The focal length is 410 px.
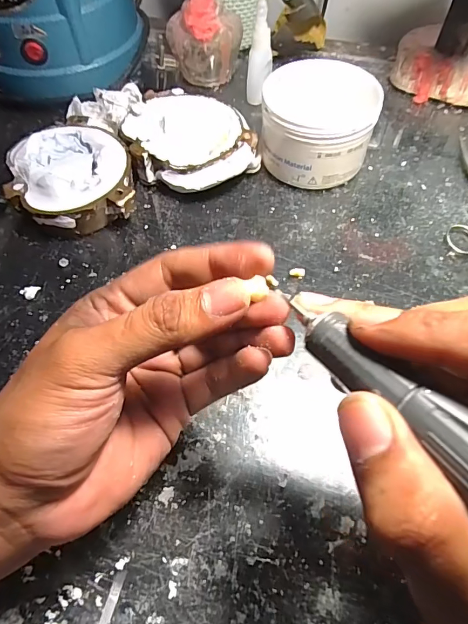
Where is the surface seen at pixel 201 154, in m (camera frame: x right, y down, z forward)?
(-0.027, -0.128, 0.337)

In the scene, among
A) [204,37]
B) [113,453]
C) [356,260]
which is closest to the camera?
[113,453]

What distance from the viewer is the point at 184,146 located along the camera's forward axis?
0.339 m

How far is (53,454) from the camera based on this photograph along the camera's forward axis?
0.466 ft

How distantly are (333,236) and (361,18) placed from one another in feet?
1.075

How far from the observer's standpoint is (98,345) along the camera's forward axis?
14.4 centimetres

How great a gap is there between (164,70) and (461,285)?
1.057 feet

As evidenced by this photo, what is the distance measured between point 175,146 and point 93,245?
105 millimetres

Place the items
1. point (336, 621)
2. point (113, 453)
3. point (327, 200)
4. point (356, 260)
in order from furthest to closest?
point (327, 200) > point (356, 260) > point (336, 621) > point (113, 453)

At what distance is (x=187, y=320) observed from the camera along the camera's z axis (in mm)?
147

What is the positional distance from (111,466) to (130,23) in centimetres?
42.8

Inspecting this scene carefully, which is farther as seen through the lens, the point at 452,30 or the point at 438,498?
the point at 452,30

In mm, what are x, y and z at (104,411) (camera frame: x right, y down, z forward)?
(-47, 36, 150)

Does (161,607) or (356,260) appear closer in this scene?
(161,607)

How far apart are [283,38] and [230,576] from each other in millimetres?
473

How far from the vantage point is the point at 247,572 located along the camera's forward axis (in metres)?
0.204

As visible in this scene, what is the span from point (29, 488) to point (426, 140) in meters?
0.412

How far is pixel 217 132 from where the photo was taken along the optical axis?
353mm

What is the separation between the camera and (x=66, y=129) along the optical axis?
34.4 centimetres

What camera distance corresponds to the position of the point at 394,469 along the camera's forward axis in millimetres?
97

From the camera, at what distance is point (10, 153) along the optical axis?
325 millimetres

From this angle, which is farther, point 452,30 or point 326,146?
point 452,30

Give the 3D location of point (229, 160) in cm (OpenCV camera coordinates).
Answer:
(-0.4, -12.1, 32.9)
